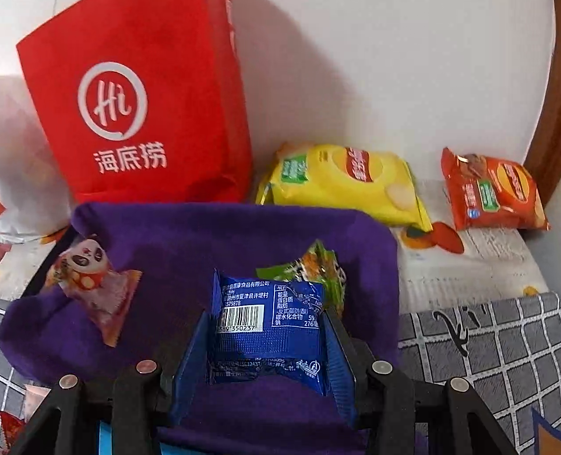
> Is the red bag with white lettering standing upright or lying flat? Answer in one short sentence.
The red bag is standing upright.
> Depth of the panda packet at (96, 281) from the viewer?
~180 mm.
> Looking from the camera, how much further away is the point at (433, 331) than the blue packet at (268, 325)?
~77 mm.
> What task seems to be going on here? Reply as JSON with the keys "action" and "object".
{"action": "picking up or placing", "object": "blue packet"}
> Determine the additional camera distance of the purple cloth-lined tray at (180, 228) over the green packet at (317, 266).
~96 mm.
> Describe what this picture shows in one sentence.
A two-fingered gripper is at a blue packet over a purple cloth-lined container holding other small packets, with a red bag and two snack packets behind it.
